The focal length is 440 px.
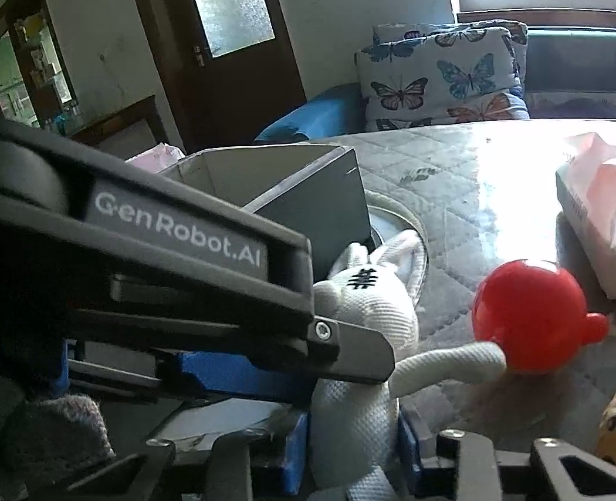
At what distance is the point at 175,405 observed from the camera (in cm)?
22.1

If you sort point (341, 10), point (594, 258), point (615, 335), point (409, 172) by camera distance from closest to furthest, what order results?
point (615, 335) → point (594, 258) → point (409, 172) → point (341, 10)

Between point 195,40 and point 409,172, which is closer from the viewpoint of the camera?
point 409,172

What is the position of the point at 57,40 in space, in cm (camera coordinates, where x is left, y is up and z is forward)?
(176.2, 151.2, 242.0)

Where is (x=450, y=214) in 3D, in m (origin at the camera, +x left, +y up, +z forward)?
(-0.107, 0.029, 0.316)

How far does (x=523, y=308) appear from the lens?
0.152 m

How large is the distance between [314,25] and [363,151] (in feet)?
5.429

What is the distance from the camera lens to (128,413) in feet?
0.656

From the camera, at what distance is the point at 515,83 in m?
1.364

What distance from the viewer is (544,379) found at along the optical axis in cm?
16.4

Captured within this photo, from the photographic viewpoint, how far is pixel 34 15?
8.023 ft

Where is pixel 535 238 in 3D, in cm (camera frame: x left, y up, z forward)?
(-14.9, 1.2, 26.0)

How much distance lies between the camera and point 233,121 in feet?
8.168

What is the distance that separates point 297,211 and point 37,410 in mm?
197

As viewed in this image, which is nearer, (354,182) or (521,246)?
(521,246)

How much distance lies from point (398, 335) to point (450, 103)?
1.444 meters

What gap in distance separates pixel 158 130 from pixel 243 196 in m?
2.395

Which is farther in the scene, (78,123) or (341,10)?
(78,123)

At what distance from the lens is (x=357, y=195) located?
315 millimetres

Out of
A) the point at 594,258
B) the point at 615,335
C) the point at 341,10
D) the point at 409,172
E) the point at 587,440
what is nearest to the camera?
the point at 587,440

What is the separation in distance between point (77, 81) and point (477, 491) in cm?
321.1

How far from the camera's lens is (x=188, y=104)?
8.142ft

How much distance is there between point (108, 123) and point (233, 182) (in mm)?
2195
